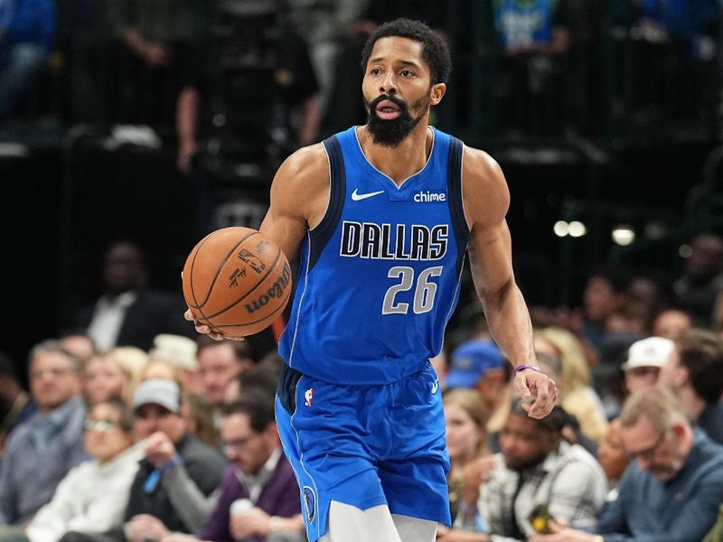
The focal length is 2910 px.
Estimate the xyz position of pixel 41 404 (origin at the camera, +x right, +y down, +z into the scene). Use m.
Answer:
(-2.04, 0.85, 18.55)

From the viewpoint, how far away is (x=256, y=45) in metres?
22.2

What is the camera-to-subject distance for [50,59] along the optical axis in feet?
80.9

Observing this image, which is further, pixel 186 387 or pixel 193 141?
pixel 193 141

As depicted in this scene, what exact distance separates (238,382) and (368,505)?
629 centimetres

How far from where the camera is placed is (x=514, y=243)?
87.7 ft

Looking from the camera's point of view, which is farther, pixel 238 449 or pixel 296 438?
pixel 238 449

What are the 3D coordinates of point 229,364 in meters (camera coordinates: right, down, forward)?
(-0.81, 0.57, 17.86)

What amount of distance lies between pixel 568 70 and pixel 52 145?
172 inches

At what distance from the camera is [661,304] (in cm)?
2020

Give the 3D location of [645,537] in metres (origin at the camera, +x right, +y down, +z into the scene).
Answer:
(1.24, 1.17, 12.76)

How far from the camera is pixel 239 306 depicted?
9.84m

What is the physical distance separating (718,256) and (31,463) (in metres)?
5.63

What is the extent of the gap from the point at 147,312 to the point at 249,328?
11.9 m

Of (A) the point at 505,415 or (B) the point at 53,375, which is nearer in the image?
(A) the point at 505,415

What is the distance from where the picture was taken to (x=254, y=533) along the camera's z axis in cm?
1388

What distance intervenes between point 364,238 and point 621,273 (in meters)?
11.5

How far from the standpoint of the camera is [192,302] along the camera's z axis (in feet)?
32.6

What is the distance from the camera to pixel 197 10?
25.4 meters

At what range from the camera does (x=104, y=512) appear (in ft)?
51.5

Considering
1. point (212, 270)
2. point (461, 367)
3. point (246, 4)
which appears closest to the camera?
point (212, 270)

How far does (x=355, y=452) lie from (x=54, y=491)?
800 centimetres

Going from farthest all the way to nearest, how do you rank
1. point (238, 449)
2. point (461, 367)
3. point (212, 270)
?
point (461, 367)
point (238, 449)
point (212, 270)
